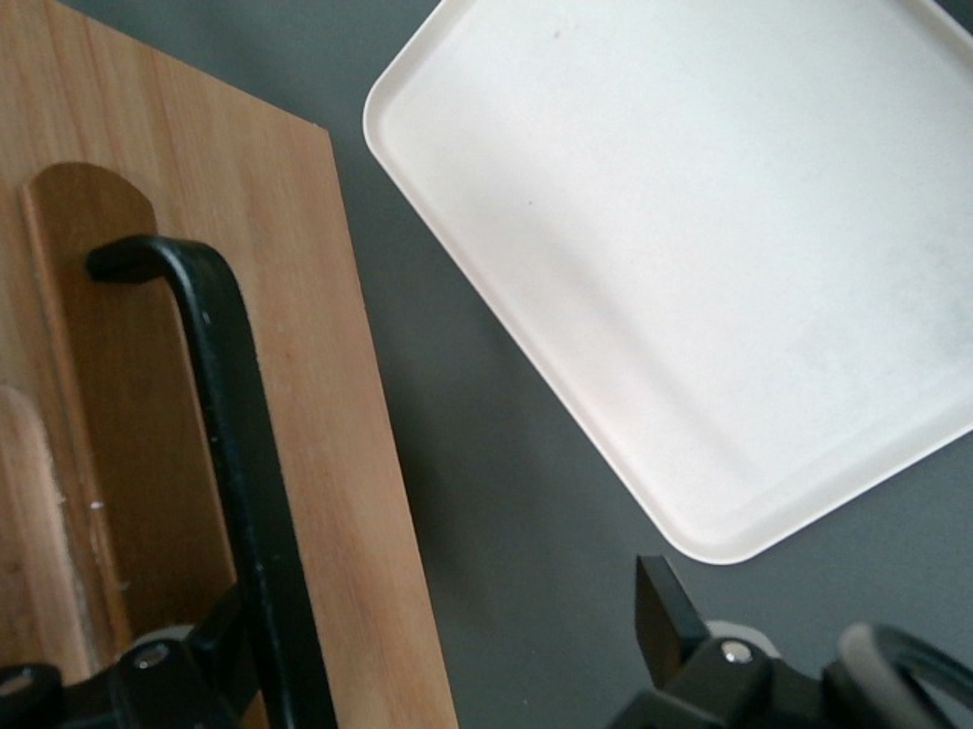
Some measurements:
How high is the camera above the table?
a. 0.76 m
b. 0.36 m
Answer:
b
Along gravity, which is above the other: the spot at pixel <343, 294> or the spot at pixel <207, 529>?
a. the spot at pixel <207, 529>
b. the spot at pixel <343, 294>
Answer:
a
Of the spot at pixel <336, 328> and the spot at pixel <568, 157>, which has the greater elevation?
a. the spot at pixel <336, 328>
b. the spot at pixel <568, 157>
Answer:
a
